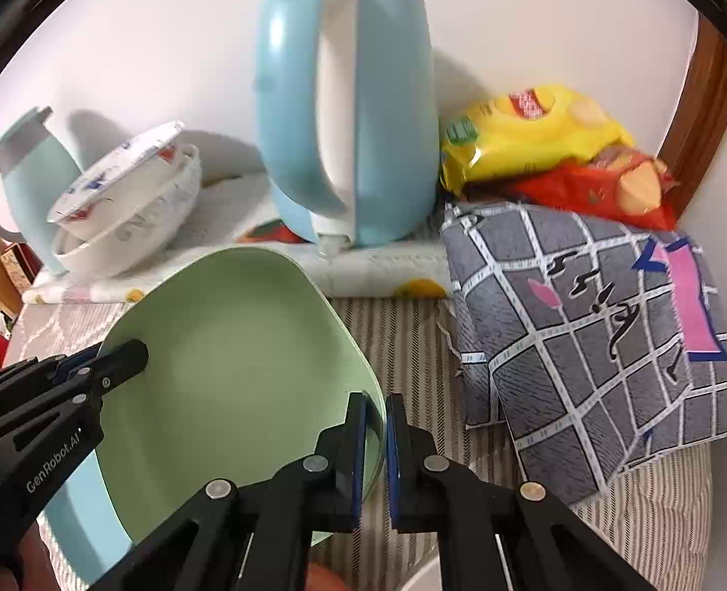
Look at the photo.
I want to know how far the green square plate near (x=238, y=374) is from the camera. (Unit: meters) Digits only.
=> 0.152
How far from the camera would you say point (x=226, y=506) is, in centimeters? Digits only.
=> 5.5
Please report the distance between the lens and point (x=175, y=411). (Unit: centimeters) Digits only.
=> 14.5
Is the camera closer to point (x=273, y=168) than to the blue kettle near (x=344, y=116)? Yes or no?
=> Yes.
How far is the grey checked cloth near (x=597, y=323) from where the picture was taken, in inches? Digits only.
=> 6.1
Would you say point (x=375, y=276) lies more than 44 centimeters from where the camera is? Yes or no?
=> No.
